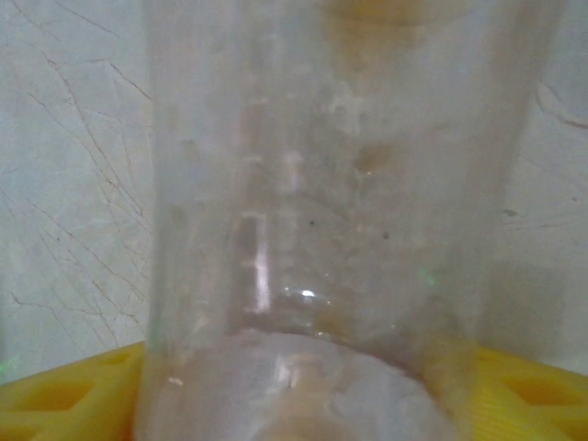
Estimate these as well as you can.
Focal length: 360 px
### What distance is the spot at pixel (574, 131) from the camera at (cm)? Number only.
7.5

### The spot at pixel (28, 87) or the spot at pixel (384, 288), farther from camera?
spot at pixel (28, 87)

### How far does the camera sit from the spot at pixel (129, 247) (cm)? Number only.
12.1

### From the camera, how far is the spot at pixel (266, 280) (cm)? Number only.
10.4

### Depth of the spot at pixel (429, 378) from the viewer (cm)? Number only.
8.9

